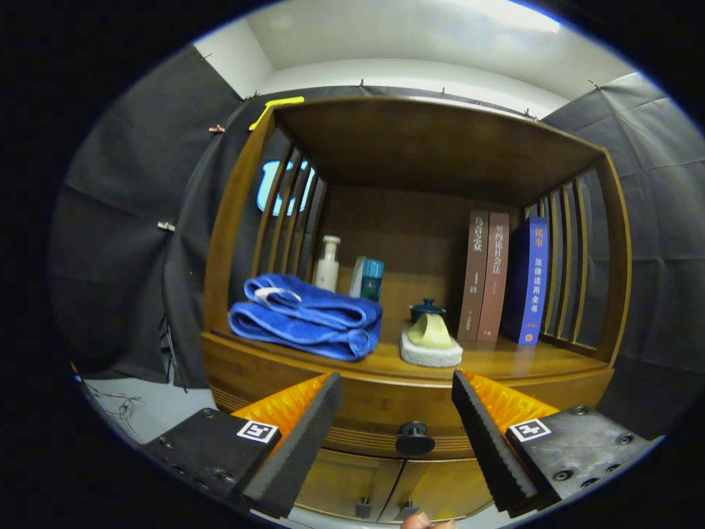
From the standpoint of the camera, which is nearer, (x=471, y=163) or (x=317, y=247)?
(x=471, y=163)

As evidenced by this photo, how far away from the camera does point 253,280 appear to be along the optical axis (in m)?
0.291

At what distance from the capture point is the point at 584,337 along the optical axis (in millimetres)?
516

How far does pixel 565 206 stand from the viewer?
0.318 meters

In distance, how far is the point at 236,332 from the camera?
0.259 meters

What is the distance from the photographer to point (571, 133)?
0.643 m

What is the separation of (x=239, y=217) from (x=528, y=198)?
593 millimetres

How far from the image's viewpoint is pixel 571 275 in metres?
0.300

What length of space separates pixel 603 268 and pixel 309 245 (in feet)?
3.251

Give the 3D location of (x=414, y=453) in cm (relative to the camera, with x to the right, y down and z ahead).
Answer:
(4.8, 21.2, 15.7)

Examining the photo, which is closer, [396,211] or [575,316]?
[575,316]

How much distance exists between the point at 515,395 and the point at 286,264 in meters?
0.447

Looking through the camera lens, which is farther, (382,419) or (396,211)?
(396,211)

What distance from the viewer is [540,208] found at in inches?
16.41

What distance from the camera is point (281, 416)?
0.087 meters

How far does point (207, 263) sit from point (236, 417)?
245 mm

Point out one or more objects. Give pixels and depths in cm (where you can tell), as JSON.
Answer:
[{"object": "countertop", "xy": [510, 361], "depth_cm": 23.9}, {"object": "white sponge block", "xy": [430, 351], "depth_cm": 23.9}, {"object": "white bottle", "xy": [327, 263], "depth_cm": 47.1}, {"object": "drawer", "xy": [399, 422], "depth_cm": 18.6}, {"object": "small dark lidded pot", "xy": [427, 308]}, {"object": "teal container", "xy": [369, 278], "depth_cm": 44.9}]

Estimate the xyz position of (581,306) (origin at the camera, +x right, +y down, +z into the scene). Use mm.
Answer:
(360, 74, 248)
